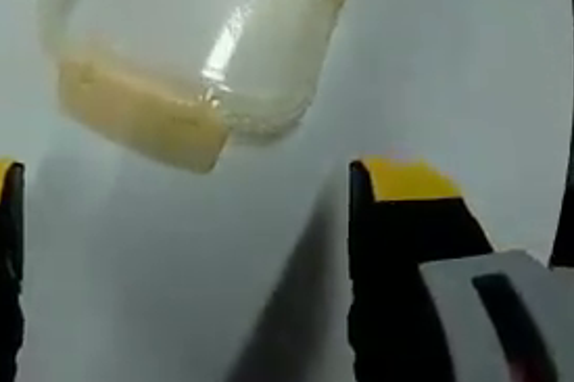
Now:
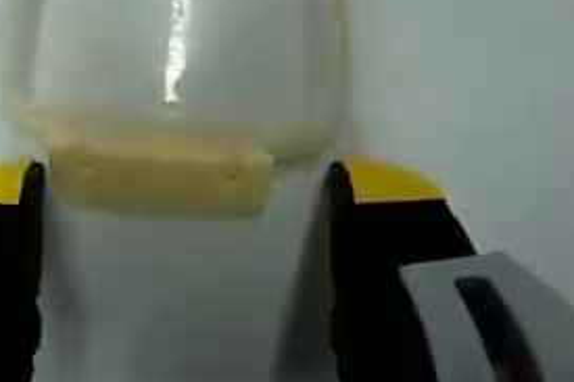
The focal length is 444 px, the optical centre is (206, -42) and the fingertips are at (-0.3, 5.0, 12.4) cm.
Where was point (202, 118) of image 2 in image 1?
[189, 75]
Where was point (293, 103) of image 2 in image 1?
[267, 87]
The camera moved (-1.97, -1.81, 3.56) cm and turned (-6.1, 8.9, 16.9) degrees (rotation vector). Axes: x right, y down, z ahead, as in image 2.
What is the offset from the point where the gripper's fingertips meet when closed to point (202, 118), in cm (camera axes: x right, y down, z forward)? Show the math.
Match in image 1: (189, 75)
Lens distortion: small
With the camera's turn undone = (189, 75) rotated by (6.1, -8.9, -16.9) degrees = (149, 37)
Parallax in y = 37 - 118 = -81 px
Pixels from centre = 37 - (-42) = 79 px
Depth = (focal length × move down - pixels from centre × move ahead) / parallax = (444 × (-1.81) - 79 × 3.56) / (-81) = (-803.64 - 281.24) / (-81) = -1084.88 / (-81) = 13.4 cm
Right of the camera ≈ -0.1 cm
Down from the camera ≈ 5.0 cm
From the fingertips = (right, down, depth) - fingertips = (-0.1, 5.0, 13.4) - (-0.3, 5.0, 12.4) = (0.2, 0.0, 1.0) cm
If I closed now, would that point be between the fingertips? maybe
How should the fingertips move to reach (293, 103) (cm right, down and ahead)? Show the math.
Match in image 1: (267, 87)
Lens distortion: small
With the camera's turn undone = (267, 87) rotated by (6.1, -8.9, -16.9) degrees = (225, 24)
Parallax in y = 24 - 103 = -79 px
Pixels from centre = 24 - (-42) = 66 px
Depth = (focal length × move down - pixels from centre × move ahead) / parallax = (444 × (-1.81) - 66 × 3.56) / (-79) = (-803.64 - 234.96) / (-79) = -1038.6 / (-79) = 13.1 cm
Right of the camera ≈ 2.7 cm
Down from the camera ≈ 4.6 cm
From the fingertips = (right, down, depth) - fingertips = (2.7, 4.6, 13.1) - (-0.3, 5.0, 12.4) = (3.0, -0.4, 0.7) cm
If I closed now, would that point be between the fingertips? maybe
